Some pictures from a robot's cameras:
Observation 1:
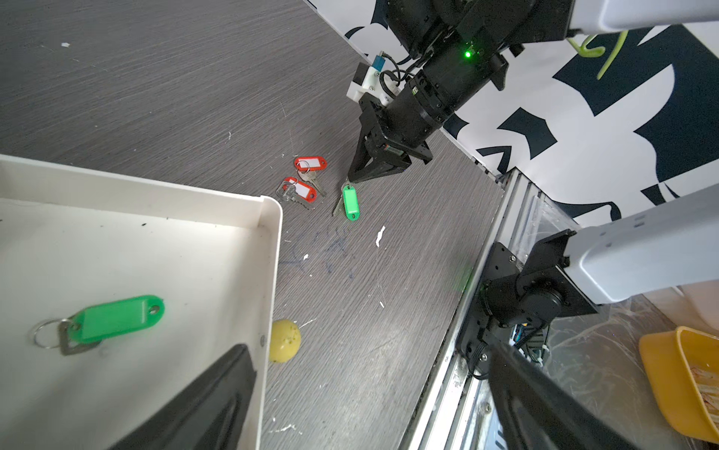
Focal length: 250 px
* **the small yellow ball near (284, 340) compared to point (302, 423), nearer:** the small yellow ball near (284, 340)
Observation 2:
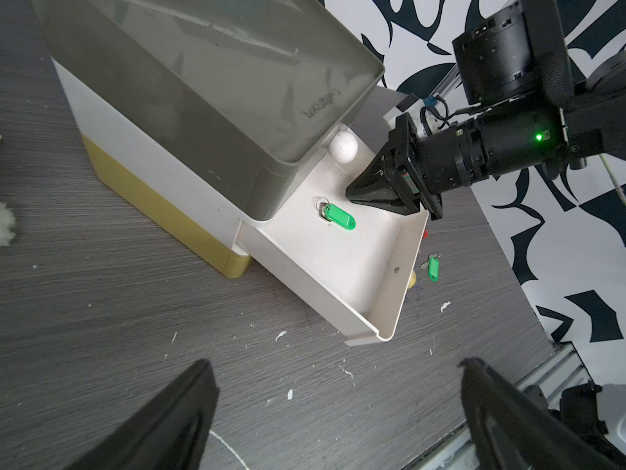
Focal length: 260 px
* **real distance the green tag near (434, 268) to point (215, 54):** 471 millimetres
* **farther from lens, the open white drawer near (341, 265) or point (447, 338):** point (447, 338)
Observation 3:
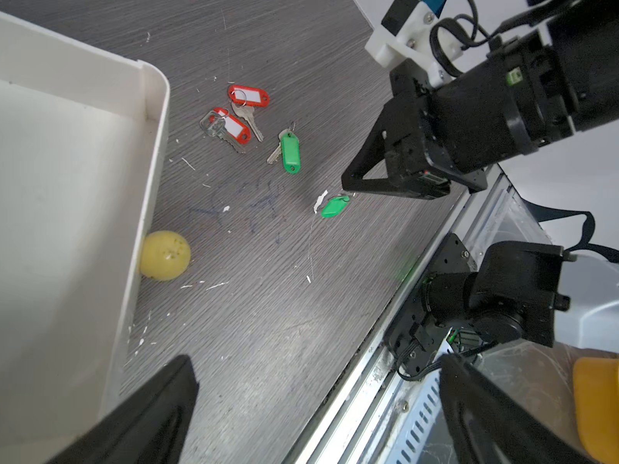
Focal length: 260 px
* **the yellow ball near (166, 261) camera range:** 152 millimetres
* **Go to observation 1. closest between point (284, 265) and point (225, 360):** point (225, 360)
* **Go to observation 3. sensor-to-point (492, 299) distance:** 264 millimetres
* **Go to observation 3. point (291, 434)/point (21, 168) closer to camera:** point (21, 168)
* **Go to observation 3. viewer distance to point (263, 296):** 274 millimetres
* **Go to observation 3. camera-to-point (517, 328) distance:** 239 millimetres
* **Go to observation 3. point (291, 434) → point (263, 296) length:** 127 millimetres
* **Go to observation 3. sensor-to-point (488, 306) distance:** 266 millimetres
